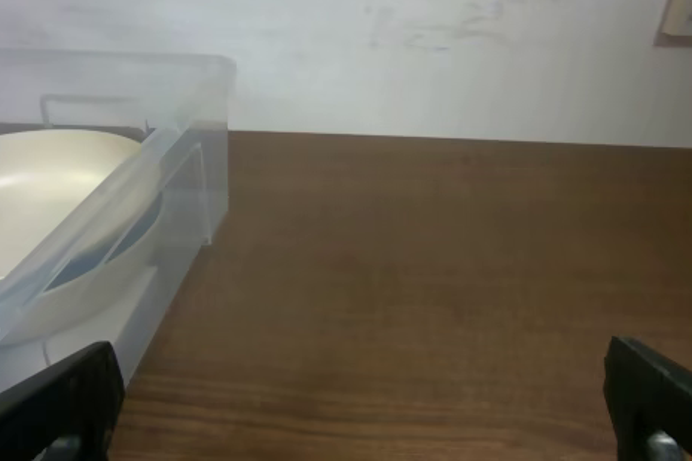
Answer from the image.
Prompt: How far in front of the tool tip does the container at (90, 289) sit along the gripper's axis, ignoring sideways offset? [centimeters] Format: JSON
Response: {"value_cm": 11.8}

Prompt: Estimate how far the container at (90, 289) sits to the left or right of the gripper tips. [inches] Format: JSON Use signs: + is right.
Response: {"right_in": -5.0}

